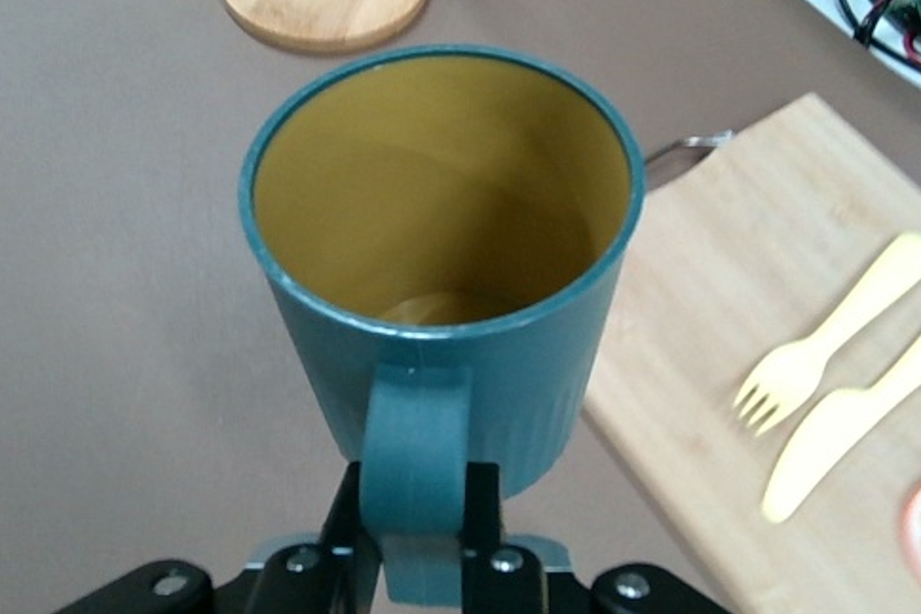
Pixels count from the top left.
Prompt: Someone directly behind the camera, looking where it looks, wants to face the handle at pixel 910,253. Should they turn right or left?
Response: right

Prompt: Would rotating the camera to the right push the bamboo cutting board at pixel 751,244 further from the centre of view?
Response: no

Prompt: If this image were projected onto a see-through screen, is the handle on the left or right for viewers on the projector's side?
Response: right

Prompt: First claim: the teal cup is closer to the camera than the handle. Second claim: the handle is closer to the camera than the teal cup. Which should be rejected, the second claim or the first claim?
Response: the second claim

